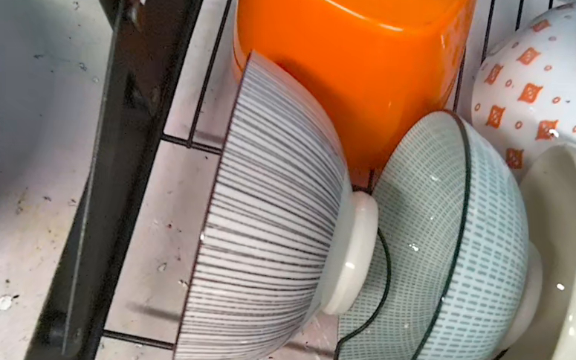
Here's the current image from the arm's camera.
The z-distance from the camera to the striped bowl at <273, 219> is 15.5 centimeters.
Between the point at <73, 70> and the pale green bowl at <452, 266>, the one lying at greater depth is the point at <73, 70>.
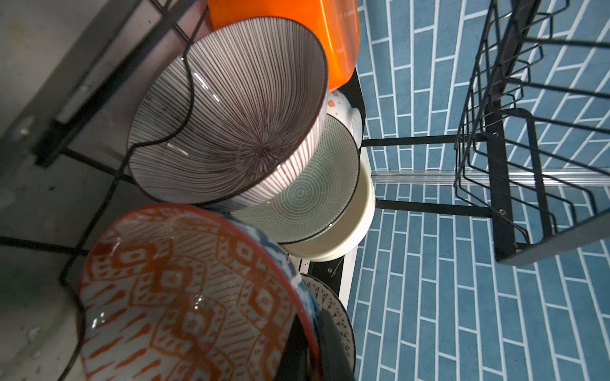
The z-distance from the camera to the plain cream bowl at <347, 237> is 18.6 centimeters.
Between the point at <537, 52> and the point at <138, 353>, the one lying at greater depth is the point at <537, 52>.
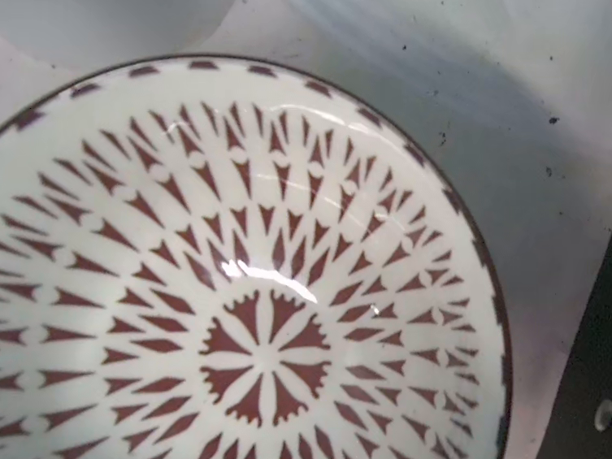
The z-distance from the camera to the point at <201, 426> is 15.3 centimeters.
